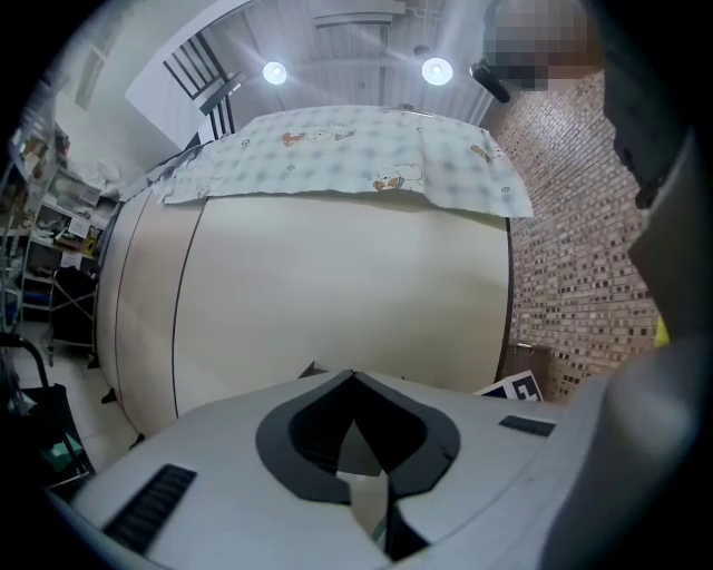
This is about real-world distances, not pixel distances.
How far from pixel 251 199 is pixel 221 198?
13.9 centimetres

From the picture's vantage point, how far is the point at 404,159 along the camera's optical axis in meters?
0.33

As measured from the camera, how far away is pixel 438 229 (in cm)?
33.8

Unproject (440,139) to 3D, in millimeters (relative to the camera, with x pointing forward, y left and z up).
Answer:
(367, -240, 423)

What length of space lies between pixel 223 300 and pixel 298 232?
0.26 m

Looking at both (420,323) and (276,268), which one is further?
(276,268)

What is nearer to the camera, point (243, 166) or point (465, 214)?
point (465, 214)

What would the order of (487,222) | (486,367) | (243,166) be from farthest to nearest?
(243,166), (487,222), (486,367)

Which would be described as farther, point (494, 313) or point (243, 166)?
point (243, 166)

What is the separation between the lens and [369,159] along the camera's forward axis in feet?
1.17

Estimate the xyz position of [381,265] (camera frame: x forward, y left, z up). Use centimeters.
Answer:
(33.7, -4.8, 4.0)

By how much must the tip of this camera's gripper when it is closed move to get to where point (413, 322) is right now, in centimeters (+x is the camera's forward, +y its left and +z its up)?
(20.6, -10.2, -1.9)

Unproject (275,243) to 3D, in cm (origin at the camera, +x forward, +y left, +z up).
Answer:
(36.5, 19.2, 9.9)

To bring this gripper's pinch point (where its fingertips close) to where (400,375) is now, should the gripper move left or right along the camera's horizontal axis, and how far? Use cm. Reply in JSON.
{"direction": "right", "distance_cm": 7.6}

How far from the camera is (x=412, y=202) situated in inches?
13.82

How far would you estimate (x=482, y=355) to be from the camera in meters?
0.29

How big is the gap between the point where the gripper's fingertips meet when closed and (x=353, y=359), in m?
0.22

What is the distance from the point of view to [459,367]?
11.61 inches

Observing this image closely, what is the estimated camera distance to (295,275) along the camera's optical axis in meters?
0.35

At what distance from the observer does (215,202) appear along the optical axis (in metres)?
0.41

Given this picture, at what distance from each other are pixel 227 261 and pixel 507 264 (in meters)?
0.69

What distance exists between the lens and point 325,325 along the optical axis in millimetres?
328

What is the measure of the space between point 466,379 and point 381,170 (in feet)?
1.62

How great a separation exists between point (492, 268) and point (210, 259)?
2.366ft

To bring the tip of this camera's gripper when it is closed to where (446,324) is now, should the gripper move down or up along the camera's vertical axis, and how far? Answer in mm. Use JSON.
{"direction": "down", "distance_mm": 25}

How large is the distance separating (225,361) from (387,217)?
51.9 centimetres

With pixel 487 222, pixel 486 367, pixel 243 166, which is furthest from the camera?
pixel 243 166
